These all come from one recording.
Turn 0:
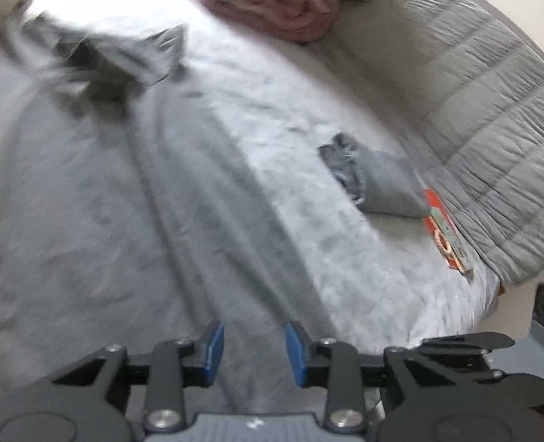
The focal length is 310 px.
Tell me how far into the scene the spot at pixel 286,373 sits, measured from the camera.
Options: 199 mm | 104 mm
199 mm
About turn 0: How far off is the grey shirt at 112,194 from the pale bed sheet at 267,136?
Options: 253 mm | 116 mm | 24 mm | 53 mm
253 mm
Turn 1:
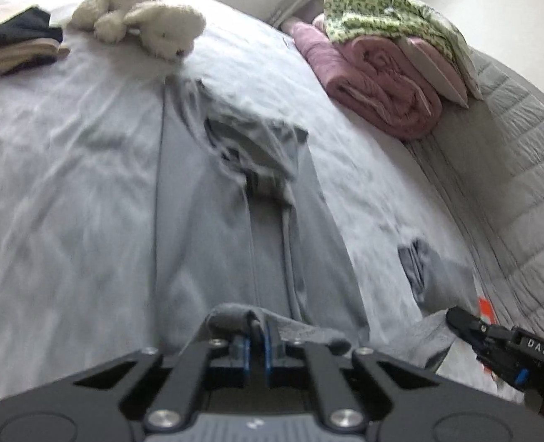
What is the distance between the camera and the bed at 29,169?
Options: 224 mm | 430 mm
224 mm
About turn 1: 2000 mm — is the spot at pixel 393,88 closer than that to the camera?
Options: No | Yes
Yes
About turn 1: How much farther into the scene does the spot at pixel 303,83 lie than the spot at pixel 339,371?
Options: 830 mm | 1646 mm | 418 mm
830 mm
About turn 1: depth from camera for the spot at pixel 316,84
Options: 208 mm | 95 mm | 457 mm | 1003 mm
1003 mm
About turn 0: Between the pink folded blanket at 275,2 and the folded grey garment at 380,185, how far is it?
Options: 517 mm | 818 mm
818 mm
